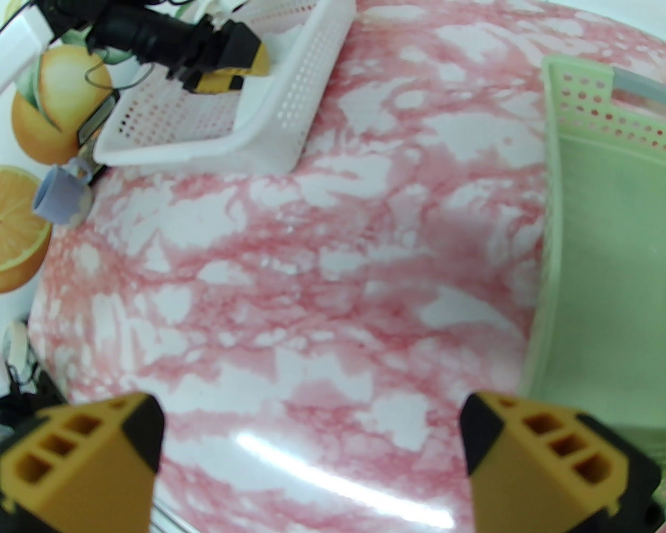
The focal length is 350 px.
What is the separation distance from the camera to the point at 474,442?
0.267 ft

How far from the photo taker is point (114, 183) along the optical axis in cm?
48.2

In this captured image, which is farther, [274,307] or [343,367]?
[274,307]

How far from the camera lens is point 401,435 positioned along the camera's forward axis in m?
0.209

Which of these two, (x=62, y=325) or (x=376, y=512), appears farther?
(x=62, y=325)

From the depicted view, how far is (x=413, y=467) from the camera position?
0.197 metres

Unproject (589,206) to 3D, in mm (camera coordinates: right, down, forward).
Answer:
(212, -34, 196)

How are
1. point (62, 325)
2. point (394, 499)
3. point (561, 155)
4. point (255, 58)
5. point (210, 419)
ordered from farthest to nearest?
point (62, 325) > point (255, 58) > point (210, 419) > point (561, 155) > point (394, 499)

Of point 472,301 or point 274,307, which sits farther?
point 274,307

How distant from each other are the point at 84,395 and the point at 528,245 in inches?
20.92

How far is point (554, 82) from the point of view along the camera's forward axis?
178 mm

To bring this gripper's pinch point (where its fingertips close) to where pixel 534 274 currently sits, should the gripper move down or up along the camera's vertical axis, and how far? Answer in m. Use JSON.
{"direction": "up", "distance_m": 0.032}

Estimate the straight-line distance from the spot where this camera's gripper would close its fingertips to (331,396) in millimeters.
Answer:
162

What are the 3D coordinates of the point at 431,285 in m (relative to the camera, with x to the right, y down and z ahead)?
(0.085, 0.025, 0.239)

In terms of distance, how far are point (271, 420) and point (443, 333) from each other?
149mm

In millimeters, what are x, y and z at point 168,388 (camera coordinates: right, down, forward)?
(-144, 137, 304)

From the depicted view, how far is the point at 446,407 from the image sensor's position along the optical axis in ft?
0.670

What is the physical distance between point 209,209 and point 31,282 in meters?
0.567

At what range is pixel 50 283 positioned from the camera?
19.59 inches

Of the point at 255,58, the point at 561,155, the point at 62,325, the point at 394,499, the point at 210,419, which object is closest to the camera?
the point at 394,499

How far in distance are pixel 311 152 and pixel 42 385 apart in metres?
0.541

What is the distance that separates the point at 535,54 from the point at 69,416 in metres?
0.436

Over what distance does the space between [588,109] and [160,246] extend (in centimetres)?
44.8

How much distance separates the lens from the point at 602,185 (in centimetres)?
19.4

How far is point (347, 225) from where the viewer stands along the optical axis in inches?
11.16

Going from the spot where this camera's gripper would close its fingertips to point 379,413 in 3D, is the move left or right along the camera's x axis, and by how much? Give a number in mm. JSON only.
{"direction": "right", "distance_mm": 45}

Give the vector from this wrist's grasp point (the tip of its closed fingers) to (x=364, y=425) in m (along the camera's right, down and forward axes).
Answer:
(0.035, 0.075, 0.133)
